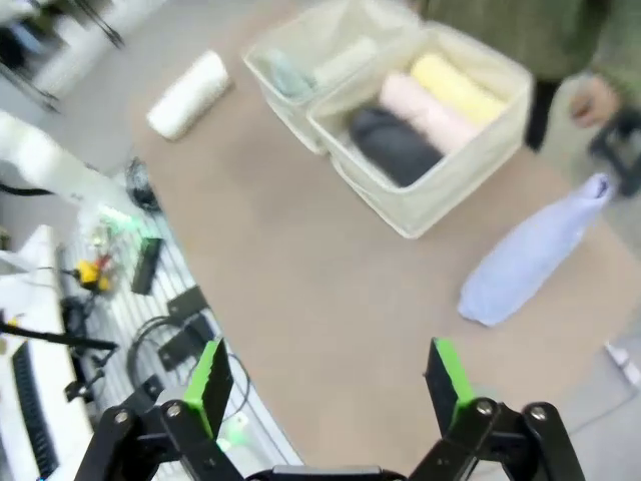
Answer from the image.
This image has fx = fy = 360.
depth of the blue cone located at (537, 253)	375 mm
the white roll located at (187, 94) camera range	737 mm
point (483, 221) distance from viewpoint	520 mm
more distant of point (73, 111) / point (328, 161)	Point (73, 111)
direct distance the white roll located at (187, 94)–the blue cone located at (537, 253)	753 mm
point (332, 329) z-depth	536 mm
